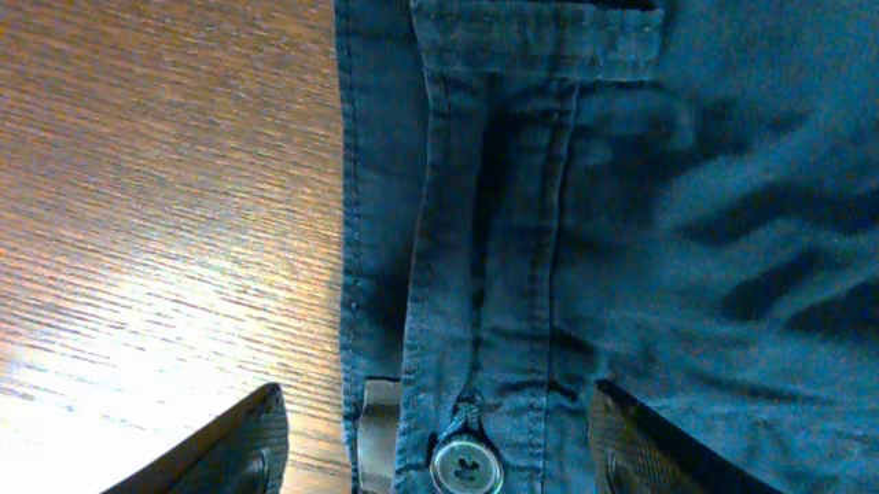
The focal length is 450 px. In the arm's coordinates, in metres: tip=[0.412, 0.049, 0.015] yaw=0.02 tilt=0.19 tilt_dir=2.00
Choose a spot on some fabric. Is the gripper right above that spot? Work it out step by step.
Fabric: at (611, 150)
Spot straight below the gripper: (442, 370)
Gap right in the image ≈ 0.036 m
Gap up in the image ≈ 0.053 m
Image right, in the arm's axes = (cos(yaw), sin(yaw)) = (cos(0.02), sin(0.02)) = (1.000, 0.020)
Image up, in the arm's axes = (-sin(yaw), cos(yaw)) = (-0.020, 1.000)
Move = gap right × image right + gap up × image up = 0.036 × (1.000, 0.020) + 0.053 × (-0.020, 1.000) = (0.035, 0.054) m
New position = tip + move = (0.412, 0.049) + (0.035, 0.054) = (0.447, 0.103) m
Length of the move = √(0.035² + 0.054²) = 0.064 m
Lined up (within 0.02 m)? 0.064 ≥ 0.02, so no
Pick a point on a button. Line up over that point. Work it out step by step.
Button: at (464, 465)
Spot straight below the gripper: (442, 370)
Gap right in the image ≈ 0.006 m
Gap up in the image ≈ -0.026 m
Image right, in the arm's axes = (cos(yaw), sin(yaw)) = (cos(0.02), sin(0.02)) = (1.000, 0.020)
Image up, in the arm's axes = (-sin(yaw), cos(yaw)) = (-0.020, 1.000)
Move = gap right × image right + gap up × image up = 0.006 × (1.000, 0.020) + (-0.026) × (-0.020, 1.000) = (0.007, -0.026) m
New position = tip + move = (0.412, 0.049) + (0.007, -0.026) = (0.419, 0.023) m
Length of the move = √(0.007² + (-0.026)²) = 0.027 m
Lined up to begin with (within 0.02 m)? 0.027 ≥ 0.02, so no
